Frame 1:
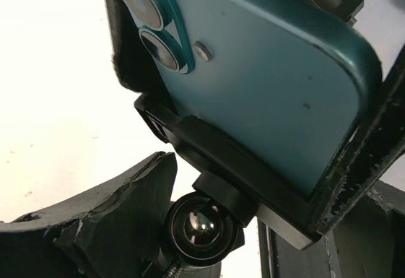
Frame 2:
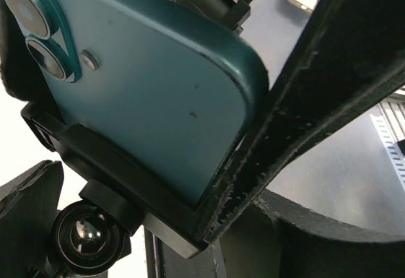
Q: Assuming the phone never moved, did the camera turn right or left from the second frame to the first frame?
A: Left
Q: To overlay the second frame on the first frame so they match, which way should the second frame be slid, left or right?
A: Right
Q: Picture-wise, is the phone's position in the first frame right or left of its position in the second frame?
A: Right
